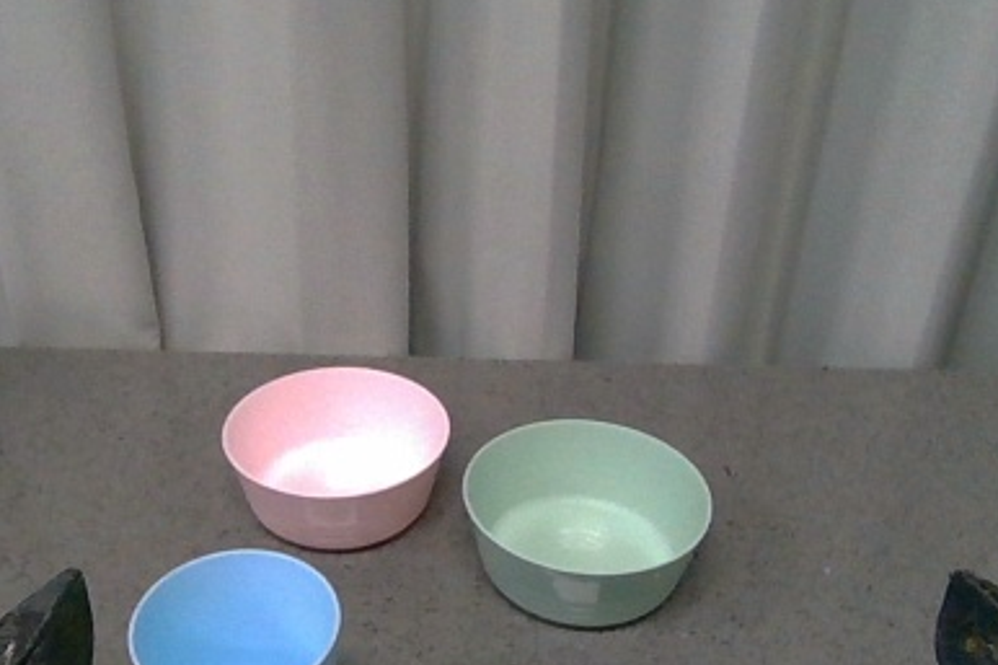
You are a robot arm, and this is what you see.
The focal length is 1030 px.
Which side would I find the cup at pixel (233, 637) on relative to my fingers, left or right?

Left

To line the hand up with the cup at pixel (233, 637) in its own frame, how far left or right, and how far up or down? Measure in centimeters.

Left by 8.0 centimeters, down by 23.2 centimeters

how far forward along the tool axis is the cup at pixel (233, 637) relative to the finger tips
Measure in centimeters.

22.8 centimeters

